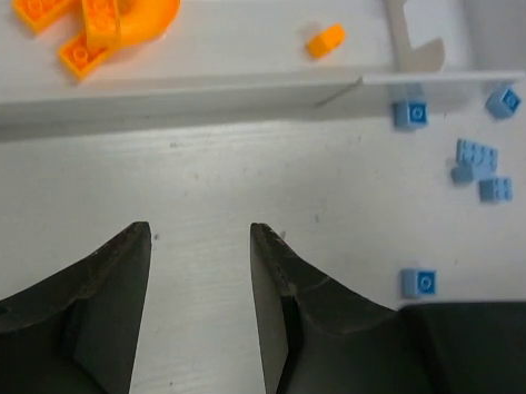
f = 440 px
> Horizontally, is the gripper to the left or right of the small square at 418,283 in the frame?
left
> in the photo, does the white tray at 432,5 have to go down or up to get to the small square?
down
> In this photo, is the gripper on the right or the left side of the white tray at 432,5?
left
